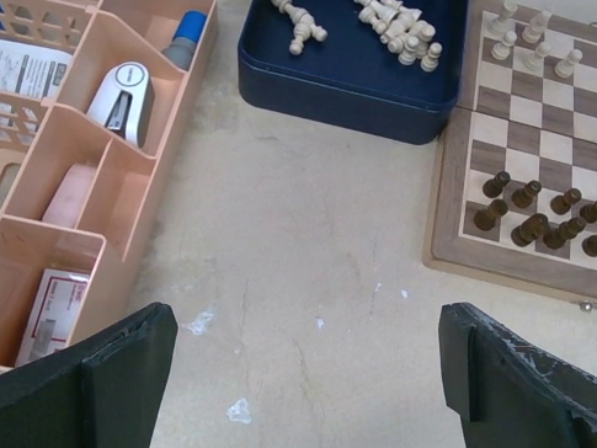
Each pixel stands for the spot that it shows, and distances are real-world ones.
what is distance between the spot at [382, 171] and the spot at [170, 177]
Answer:
About 17.6 centimetres.
In this photo, does the spot at [382, 171] lie less than 110 centimetres from the point the shot was taken from?
Answer:
Yes.
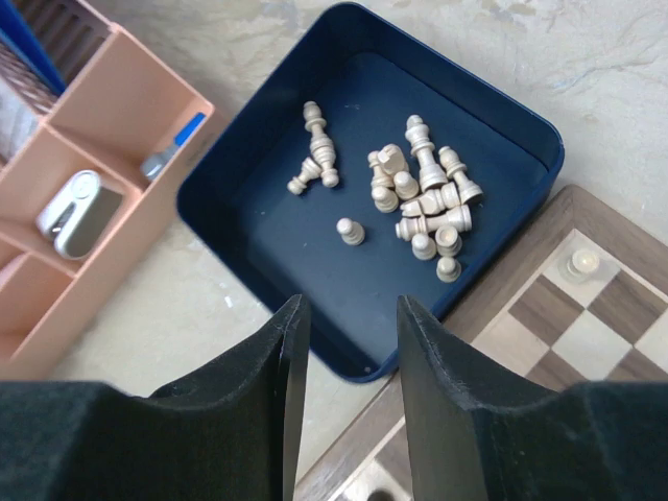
what is distance between the spot at [197, 325] and the spot at [331, 220]
Answer:
About 13.0 centimetres.
In this photo, does the spot at [331, 220] lie less than 19 centimetres from the point the shot was taken from?
Answer:
No.
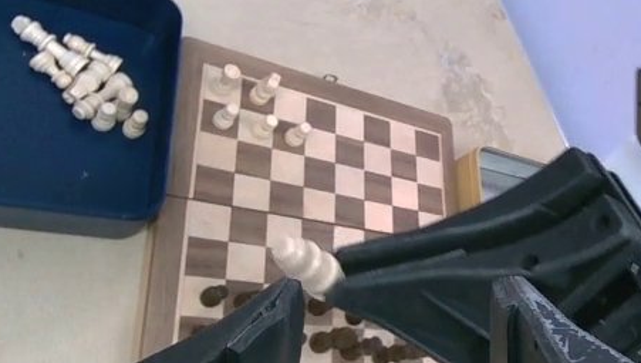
what is distance between the spot at [58, 352] and the spot at [555, 281]
Answer:
About 34.8 centimetres.
In this photo, does the spot at [171, 228] lie less than 20 centimetres from the point the shot was taken from?
Answer:
No.
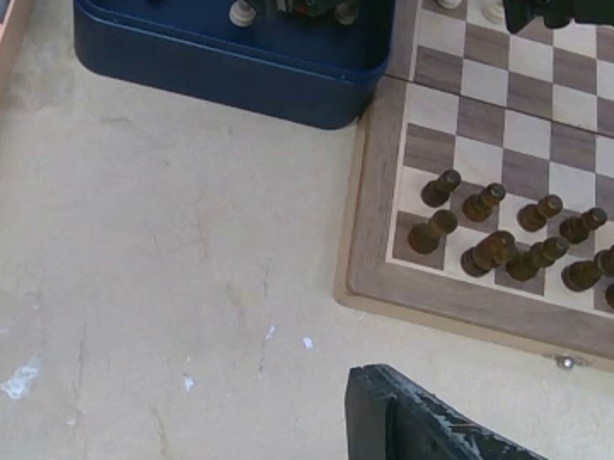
what is distance between the spot at [336, 137] and the spot at [573, 375]
Answer:
About 20.0 centimetres.
In this photo, does the spot at [531, 275] lie less than 24 centimetres from the point the shot was taken from?
Answer:
No.
